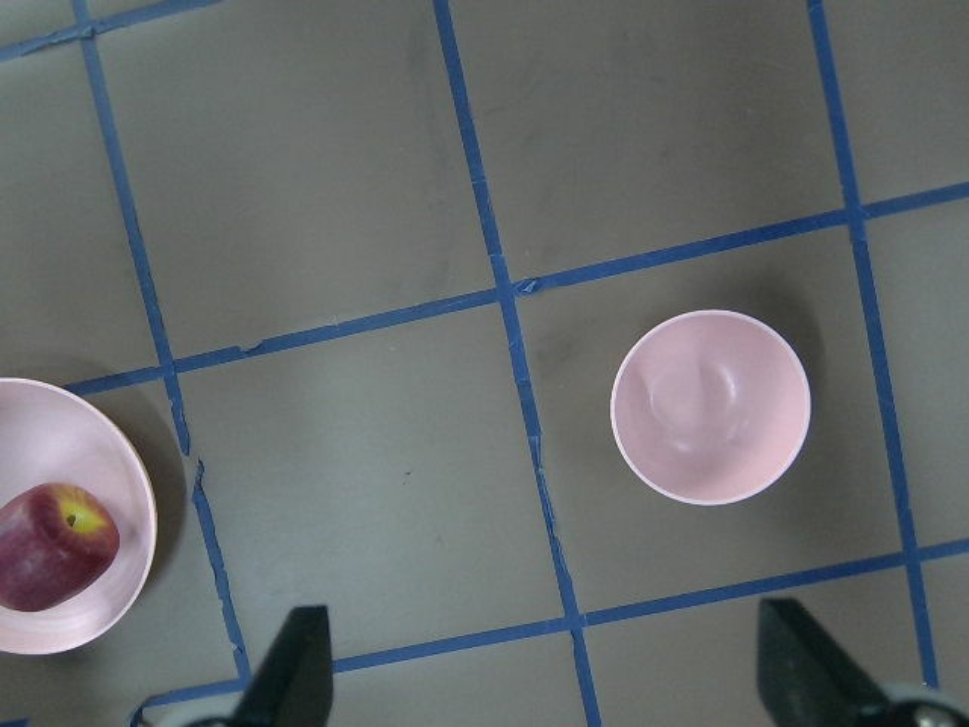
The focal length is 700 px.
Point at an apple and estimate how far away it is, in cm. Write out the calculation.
Position in the image: (58, 533)
Endpoints: (59, 483), (59, 602)
Size in pixels = 602 - 483 = 119 px
True size ≈ 7.4 cm
Distance from the camera = focal length * true size / size in pixels = 700 * 7.4 / 119 = 43.5 cm
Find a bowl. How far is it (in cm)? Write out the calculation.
Position in the image: (712, 393)
Endpoints: (710, 311), (710, 505)
Size in pixels = 505 - 311 = 194 px
True size ≈ 11.7 cm
Distance from the camera = focal length * true size / size in pixels = 700 * 11.7 / 194 = 42.2 cm
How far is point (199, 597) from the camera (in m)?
0.50
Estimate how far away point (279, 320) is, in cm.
47.6
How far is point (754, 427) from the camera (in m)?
0.45
